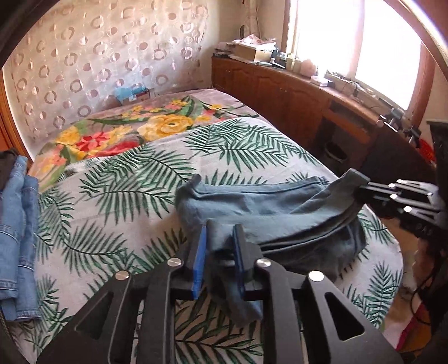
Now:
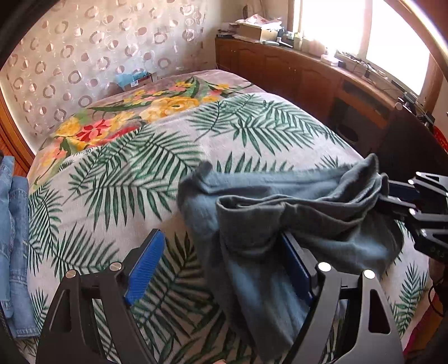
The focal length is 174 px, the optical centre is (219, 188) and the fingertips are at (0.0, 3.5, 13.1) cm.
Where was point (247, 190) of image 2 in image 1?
[227, 196]
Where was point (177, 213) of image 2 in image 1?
[174, 213]
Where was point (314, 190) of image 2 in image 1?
[281, 198]
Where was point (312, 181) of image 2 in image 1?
[281, 190]
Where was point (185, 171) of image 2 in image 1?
[180, 182]
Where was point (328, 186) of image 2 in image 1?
[294, 194]
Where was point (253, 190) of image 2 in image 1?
[232, 197]
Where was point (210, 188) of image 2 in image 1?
[199, 194]
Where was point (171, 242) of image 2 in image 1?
[169, 234]
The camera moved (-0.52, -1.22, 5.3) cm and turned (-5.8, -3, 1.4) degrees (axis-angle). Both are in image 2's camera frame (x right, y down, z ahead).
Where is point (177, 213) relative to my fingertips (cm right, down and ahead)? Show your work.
Same point in image 1: (174, 213)
Lens distortion: small
With the camera's turn undone = (174, 213) rotated by (5.8, 3, -1.4) degrees = (184, 196)
Parallax in y = 196 - 213 = -17 px
Pixels from centre = 196 - 188 = 8 px
Depth = (focal length * move down - pixels from centre * move ahead) / parallax = (174 * (-1.22) - 8 * 5.3) / (-17) = (-212.28 - 42.4) / (-17) = -254.68 / (-17) = 15.0 cm
Right of the camera = (x - centre x) * depth / focal length = (177 - 219) * 15.0 / 174 = -3.6 cm
Down from the camera = (y - centre y) * depth / focal length = (213 - 188) * 15.0 / 174 = 2.2 cm
From the fingertips = (right, down, depth) - fingertips = (-3.6, 2.2, 15.0) - (0.0, 3.5, 13.1) = (-3.6, -1.3, 1.9) cm
Between the fingers? no
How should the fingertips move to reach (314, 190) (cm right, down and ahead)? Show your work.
Same point in image 1: (281, 198)
Lens distortion: too large to triangulate
Depth ~ 15.3 cm
Right of the camera ~ 9.3 cm
Down from the camera ~ 0.1 cm
From the fingertips = (right, down, depth) - fingertips = (9.3, 0.1, 15.3) - (0.0, 3.5, 13.1) = (9.3, -3.4, 2.2) cm
Between the fingers? no
